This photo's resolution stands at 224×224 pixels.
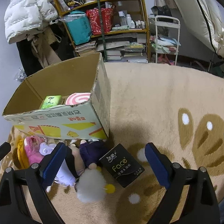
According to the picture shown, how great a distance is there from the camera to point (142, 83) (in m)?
0.282

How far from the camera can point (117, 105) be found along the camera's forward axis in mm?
251

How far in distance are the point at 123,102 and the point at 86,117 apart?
0.131 metres

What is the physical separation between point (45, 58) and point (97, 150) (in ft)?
3.369

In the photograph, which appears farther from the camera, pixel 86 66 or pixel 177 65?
pixel 177 65

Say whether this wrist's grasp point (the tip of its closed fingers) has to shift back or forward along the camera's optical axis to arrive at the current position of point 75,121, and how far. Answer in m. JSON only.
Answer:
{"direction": "forward", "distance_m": 0.019}

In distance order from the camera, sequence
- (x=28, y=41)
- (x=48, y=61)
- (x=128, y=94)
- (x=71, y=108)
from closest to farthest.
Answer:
(x=71, y=108), (x=128, y=94), (x=28, y=41), (x=48, y=61)

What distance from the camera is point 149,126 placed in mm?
207

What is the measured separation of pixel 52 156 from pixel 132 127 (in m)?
0.166

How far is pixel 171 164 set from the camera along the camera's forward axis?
6.9cm

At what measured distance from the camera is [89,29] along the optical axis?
0.684m

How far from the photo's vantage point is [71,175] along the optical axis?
0.139m

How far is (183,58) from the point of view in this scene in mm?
975

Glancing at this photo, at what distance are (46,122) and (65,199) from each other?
0.161 metres

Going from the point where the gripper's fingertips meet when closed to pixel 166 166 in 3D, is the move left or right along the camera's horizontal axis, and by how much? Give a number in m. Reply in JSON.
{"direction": "right", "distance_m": 0.050}

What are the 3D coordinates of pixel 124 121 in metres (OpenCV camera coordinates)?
(0.026, 0.019, 0.223)

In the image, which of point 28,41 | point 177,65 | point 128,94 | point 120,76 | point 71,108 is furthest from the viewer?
point 177,65

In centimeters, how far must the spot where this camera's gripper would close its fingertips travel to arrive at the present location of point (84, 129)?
5.7

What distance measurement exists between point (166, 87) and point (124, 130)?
167 millimetres

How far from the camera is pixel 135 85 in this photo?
0.923ft

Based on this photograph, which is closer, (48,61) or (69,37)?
(69,37)

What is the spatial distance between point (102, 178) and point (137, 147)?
8.7cm

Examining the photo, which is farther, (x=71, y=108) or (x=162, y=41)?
(x=162, y=41)

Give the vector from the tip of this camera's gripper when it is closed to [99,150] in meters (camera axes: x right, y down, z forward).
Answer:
(-0.014, 0.027, 0.046)

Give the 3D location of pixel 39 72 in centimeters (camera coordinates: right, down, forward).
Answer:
(-19.3, -10.8, 22.4)

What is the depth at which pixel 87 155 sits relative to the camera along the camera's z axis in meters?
0.163

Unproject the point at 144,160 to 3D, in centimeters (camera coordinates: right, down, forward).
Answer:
(6.1, 8.7, 17.2)
